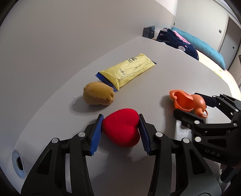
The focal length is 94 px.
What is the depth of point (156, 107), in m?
0.144
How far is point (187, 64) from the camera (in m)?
0.238
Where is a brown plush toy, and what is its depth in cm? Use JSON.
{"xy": [98, 96], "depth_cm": 11.8}
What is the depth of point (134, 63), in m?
0.169
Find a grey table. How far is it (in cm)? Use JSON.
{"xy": [165, 72], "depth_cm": 20.0}
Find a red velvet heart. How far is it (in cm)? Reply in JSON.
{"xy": [121, 129], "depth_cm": 9.7}
